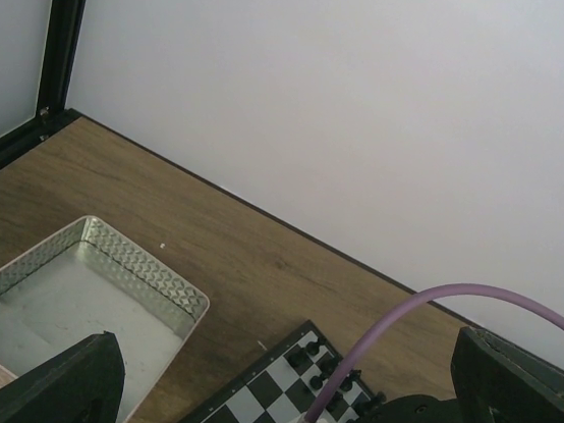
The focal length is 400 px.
<question>From fingertips to the board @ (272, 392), what's the distance? Roughly is fine.</question>
<answer>Approximately 38 cm.</answer>
<question>how much left or right till im lined up with the tray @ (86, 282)
Roughly is fine.</question>
<answer>22 cm to the left.</answer>
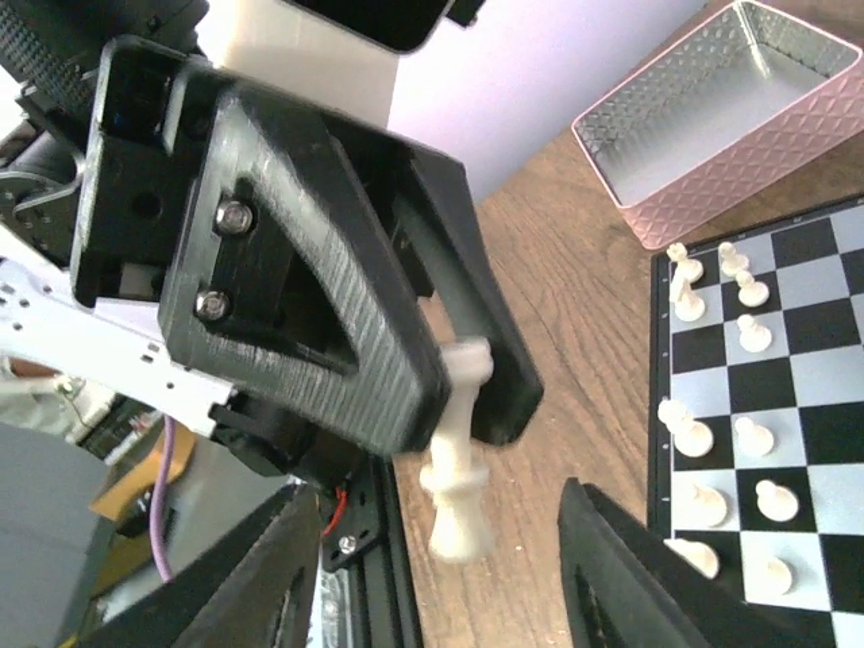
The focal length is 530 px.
<question>From fingertips to the small cream pawn @ (751, 290), what's the distance? Roughly is fine.</question>
<answer>Approximately 30 cm.</answer>
<question>how much left or right till im lined up with the board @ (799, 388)
Roughly is fine.</question>
<answer>19 cm to the right.</answer>
